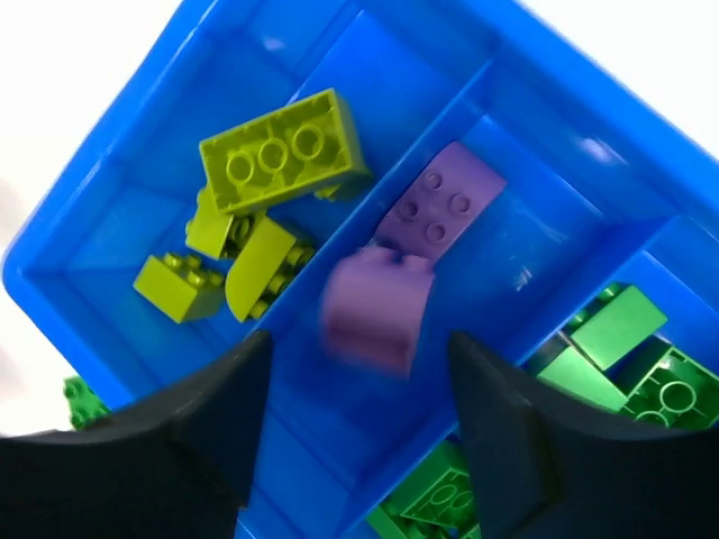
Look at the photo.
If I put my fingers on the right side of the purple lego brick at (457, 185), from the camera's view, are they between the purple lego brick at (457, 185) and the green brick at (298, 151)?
no
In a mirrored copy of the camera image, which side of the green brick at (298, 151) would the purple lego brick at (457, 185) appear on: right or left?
left
